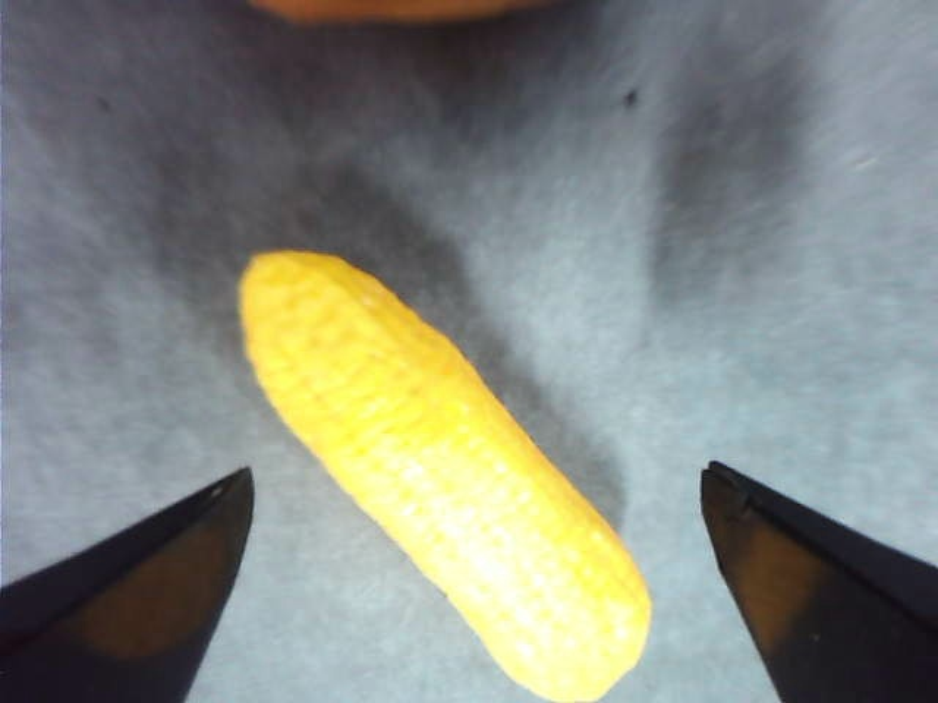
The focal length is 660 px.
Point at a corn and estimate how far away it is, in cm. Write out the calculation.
Position in the image: (441, 469)
Edges: (256, 255), (623, 673)
Size in the image = √((623 − 256)² + (673 − 255)²) = 556 px
Actual size ≈ 13.0 cm
Distance from the camera = focal length × actual size / size in the image = 660 × 13.0 / 556 = 15.4 cm
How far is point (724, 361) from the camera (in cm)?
18.8
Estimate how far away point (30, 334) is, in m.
0.16
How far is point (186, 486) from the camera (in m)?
0.18
